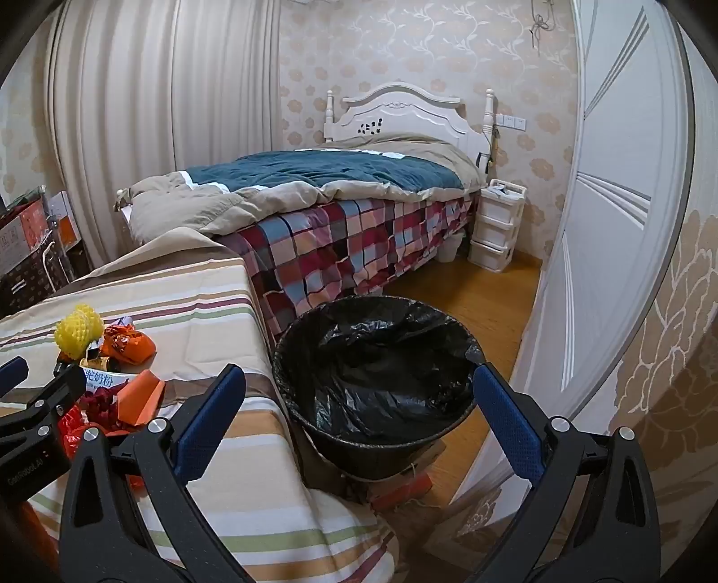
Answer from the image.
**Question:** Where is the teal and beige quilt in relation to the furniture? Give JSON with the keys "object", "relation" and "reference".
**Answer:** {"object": "teal and beige quilt", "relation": "on", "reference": "bed with the white headboard"}

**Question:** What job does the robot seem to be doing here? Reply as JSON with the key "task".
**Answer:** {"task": "clearing the pile of small items and scraps into the bin"}

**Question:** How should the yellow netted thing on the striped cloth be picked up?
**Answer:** Grip it gently from the sides, since it looks soft and could snag on the fingers.

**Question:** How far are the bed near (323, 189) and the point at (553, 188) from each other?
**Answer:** 172.3 cm

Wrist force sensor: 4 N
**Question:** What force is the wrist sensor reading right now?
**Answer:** 4 N

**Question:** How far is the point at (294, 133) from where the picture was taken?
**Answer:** 240.1 cm

